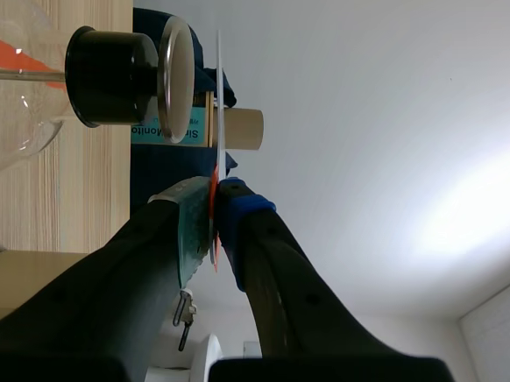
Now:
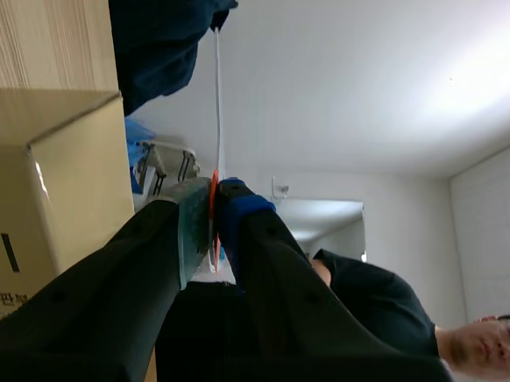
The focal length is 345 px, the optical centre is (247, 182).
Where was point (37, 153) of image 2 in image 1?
hidden
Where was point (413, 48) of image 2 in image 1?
[395, 194]
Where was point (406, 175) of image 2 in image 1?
[412, 315]
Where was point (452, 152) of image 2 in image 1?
[454, 290]
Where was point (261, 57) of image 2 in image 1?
hidden
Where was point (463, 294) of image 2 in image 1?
out of view
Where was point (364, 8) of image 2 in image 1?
[346, 162]
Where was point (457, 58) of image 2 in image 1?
[437, 201]
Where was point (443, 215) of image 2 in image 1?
[462, 362]
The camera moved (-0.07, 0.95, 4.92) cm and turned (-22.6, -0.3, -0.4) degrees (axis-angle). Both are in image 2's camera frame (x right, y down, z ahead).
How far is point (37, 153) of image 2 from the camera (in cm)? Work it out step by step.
In image 1: hidden, so can't triangulate
Depth by eye ≈ 12.8 cm
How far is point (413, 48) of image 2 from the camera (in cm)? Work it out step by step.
In image 1: (395, 194)
Lens distortion: small
Without the rotation = (395, 194) rotated by (22.6, 0.3, 0.4) degrees = (408, 53)
Parallax in x = 408 − 413 = -5 px, too small to triangulate
Depth by eye ≈ 125.1 cm
